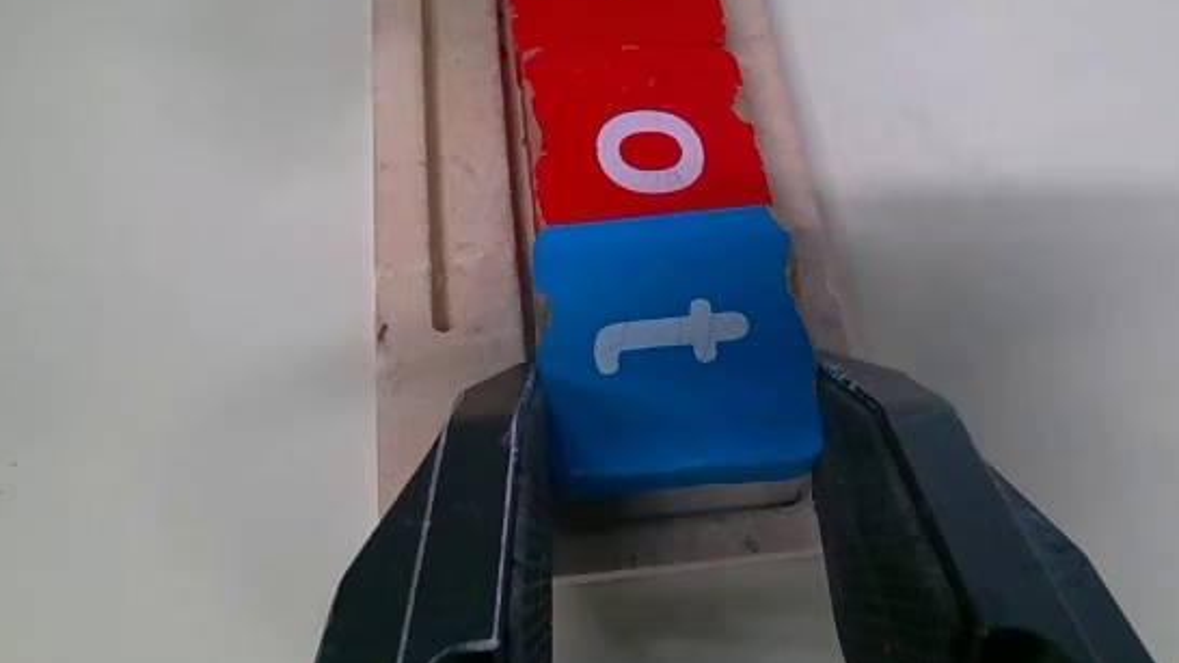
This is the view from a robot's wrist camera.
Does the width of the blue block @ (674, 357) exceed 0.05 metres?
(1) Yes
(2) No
2
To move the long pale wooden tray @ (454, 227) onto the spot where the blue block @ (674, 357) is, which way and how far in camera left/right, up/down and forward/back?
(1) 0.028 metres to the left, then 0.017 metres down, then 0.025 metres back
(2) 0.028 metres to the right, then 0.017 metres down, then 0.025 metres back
2
